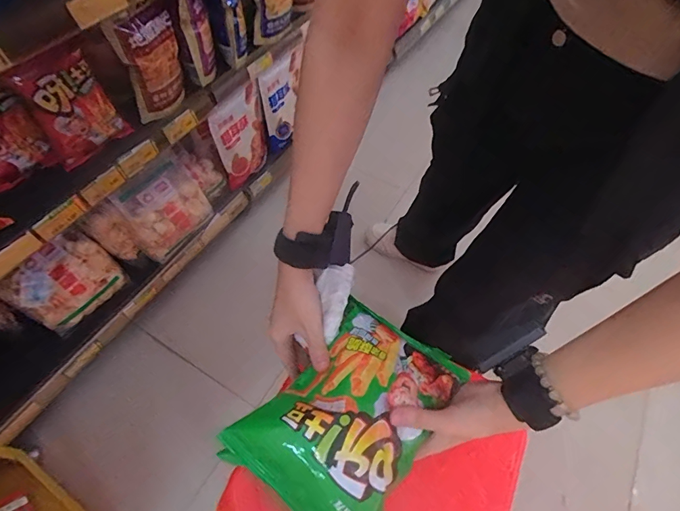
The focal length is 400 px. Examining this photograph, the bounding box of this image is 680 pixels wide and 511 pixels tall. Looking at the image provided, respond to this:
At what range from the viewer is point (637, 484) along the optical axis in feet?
2.812

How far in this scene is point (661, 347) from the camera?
0.278 metres

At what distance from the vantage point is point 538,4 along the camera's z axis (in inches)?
14.32

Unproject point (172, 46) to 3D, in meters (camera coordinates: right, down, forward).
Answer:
(-0.317, -0.392, 0.745)

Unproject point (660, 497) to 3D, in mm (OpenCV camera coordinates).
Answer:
(664, 501, 853)

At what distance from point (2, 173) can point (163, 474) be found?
65.8cm

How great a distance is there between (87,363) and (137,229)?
307 mm

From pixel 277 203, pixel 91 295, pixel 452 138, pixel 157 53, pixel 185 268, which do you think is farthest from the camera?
pixel 277 203

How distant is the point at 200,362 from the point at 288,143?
64.5 cm

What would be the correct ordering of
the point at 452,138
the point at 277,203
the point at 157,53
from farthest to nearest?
1. the point at 277,203
2. the point at 157,53
3. the point at 452,138

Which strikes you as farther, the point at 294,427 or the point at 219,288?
the point at 219,288

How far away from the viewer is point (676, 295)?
0.277 meters

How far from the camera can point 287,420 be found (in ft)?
1.096

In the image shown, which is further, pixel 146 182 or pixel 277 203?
pixel 277 203

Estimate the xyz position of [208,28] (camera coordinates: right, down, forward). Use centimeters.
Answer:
(-26.7, -46.0, 80.4)

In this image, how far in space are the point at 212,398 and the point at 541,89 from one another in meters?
0.902

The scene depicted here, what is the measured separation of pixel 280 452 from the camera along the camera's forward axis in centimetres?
32.5

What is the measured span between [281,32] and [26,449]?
1.070 m

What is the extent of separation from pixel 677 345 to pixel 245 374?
883 millimetres

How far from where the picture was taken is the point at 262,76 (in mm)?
979

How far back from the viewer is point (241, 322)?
1046 millimetres

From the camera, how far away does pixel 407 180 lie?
1261 millimetres

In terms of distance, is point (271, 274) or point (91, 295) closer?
point (91, 295)
